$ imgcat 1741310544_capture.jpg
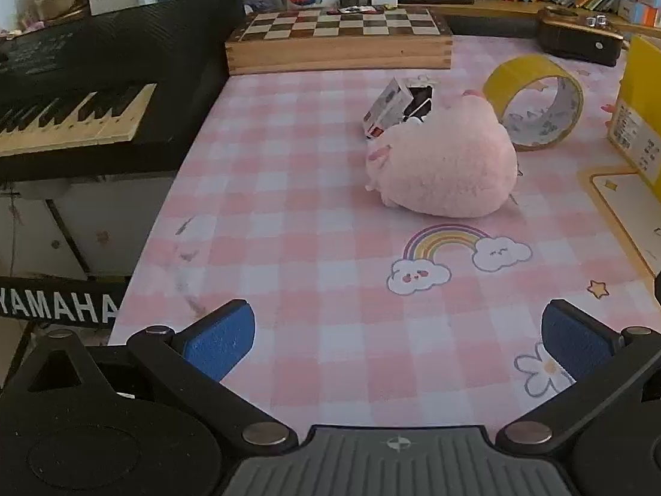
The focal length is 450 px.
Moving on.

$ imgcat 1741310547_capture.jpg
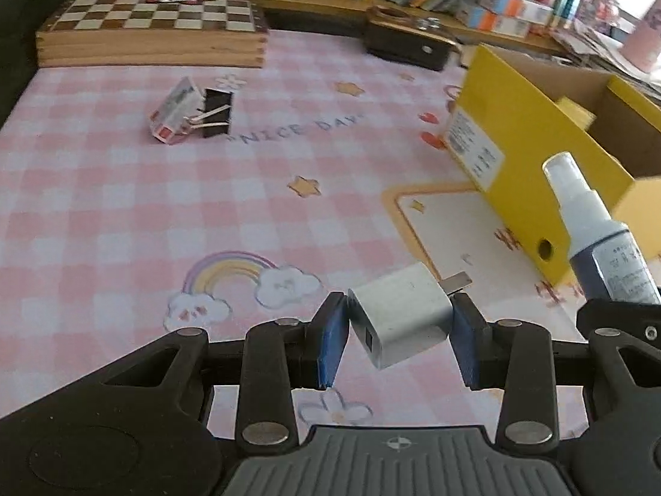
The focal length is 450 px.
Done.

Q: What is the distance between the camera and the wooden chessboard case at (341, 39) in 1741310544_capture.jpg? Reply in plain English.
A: 52.6 centimeters, roughly.
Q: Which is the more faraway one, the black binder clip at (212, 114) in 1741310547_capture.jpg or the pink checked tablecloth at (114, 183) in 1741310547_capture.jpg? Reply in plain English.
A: The black binder clip lies farther out.
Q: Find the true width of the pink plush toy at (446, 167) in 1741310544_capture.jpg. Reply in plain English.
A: Approximately 10.3 centimeters.
